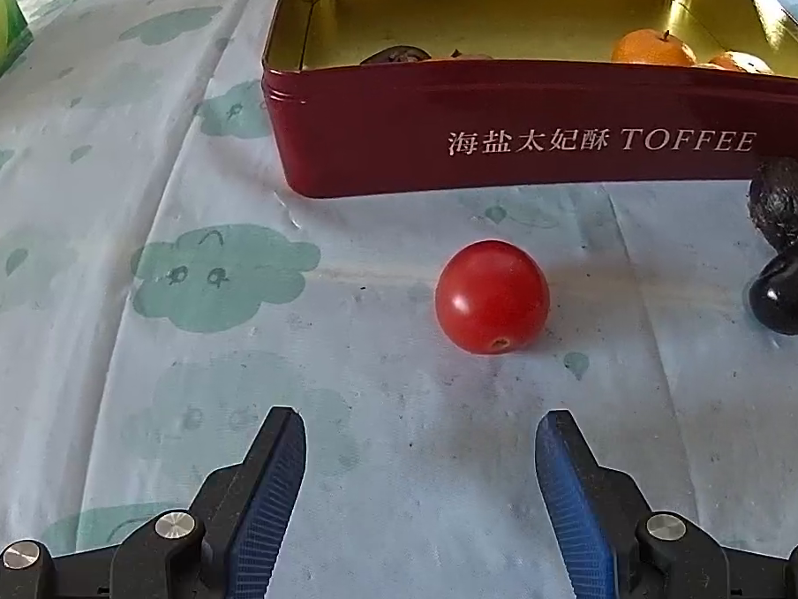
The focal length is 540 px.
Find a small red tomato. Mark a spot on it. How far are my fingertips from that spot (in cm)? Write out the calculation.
Where the fingertips would meet: at (416, 419), depth ≈ 13.1 cm
Small red tomato: at (491, 296), depth ≈ 13.6 cm
Ahead = object depth - fingertip depth = 13.6 - 13.1 = 0.5 cm
Right of the fingertips ≈ 1.9 cm
Down from the fingertips ≈ -3.0 cm
Total distance = sqrt(ahead^2 + right^2 + down^2) = sqrt(0.5^2 + 1.9^2 + (-3.0)^2) = 3.6 cm
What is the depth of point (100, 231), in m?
0.186
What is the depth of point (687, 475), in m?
0.127
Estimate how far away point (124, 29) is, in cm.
29.5
